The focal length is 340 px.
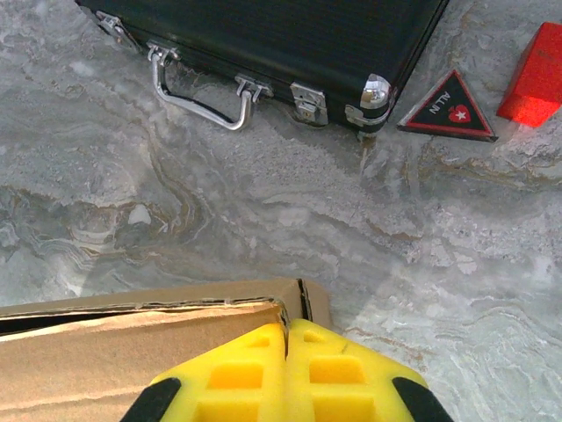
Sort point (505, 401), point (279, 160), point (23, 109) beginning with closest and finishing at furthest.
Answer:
1. point (505, 401)
2. point (279, 160)
3. point (23, 109)

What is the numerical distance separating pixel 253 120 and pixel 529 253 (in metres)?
0.227

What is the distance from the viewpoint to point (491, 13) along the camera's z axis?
0.274 meters

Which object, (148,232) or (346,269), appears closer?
(346,269)

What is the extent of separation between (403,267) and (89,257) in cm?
25.6

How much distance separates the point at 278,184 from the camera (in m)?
0.274

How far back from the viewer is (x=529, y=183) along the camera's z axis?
23.7 cm

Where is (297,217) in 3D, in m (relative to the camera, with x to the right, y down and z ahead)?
(0.012, 0.005, 0.264)

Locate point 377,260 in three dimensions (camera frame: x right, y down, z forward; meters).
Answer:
(0.068, 0.035, 0.245)

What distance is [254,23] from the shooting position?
0.239 m

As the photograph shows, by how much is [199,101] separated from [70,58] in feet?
0.541

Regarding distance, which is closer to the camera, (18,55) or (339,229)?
(339,229)

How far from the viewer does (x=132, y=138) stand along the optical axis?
0.313 m

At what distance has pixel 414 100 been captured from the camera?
26.7 centimetres

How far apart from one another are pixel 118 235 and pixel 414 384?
28.2 cm

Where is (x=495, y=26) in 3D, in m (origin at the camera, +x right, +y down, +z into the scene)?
(0.170, -0.147, 0.271)

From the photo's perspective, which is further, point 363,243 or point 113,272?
point 113,272

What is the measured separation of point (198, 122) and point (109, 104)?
10.0 centimetres

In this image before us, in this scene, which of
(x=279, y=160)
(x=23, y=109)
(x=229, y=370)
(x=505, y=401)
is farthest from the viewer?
(x=23, y=109)

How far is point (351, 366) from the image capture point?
0.226 ft

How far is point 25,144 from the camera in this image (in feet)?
1.105

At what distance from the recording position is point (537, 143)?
0.243m

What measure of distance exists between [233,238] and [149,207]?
0.267 ft
